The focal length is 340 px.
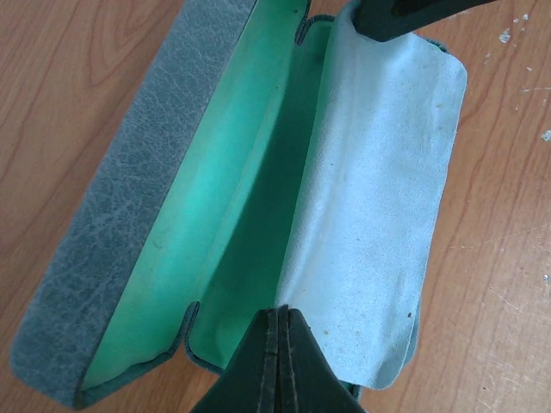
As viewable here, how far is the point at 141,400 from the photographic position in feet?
0.438

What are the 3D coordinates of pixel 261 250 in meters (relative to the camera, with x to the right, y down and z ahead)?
(-0.004, 0.017, 0.133)

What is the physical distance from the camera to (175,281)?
11.7cm

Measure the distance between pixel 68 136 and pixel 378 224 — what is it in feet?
0.498

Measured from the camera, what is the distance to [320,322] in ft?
0.347

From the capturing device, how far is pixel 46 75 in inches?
6.88

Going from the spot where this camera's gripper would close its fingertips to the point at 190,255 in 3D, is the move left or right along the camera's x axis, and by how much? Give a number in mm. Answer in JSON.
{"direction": "left", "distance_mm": 31}

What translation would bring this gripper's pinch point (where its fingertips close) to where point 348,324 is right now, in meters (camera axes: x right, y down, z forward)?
(0.023, 0.003, 0.014)

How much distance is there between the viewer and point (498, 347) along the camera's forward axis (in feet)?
0.437

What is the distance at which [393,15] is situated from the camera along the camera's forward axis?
4.69 inches

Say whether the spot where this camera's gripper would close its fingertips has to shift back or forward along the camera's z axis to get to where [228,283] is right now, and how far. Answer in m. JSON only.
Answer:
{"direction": "forward", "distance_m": 0.035}

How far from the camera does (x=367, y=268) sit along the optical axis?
114 millimetres

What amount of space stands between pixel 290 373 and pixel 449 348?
10.2cm

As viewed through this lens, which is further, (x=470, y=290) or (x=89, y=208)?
(x=470, y=290)

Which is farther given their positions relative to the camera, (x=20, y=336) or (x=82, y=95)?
(x=82, y=95)

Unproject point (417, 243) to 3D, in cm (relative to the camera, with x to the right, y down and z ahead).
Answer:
(5.2, 1.3, 11.9)

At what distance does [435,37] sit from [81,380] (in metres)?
0.201

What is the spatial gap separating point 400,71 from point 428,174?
0.140 feet

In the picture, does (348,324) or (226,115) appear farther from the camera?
(226,115)

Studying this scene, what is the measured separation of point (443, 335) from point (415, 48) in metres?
0.117

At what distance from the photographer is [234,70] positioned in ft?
0.443

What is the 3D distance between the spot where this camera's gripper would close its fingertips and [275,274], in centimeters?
3.5

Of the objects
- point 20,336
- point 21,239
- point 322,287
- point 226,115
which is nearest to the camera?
point 20,336

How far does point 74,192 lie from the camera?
0.517ft

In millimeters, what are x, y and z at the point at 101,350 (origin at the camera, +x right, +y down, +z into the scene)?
(-38, 32, 75)

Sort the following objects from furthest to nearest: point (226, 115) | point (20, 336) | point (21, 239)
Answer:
point (21, 239) → point (226, 115) → point (20, 336)

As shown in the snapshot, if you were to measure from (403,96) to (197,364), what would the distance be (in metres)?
0.128
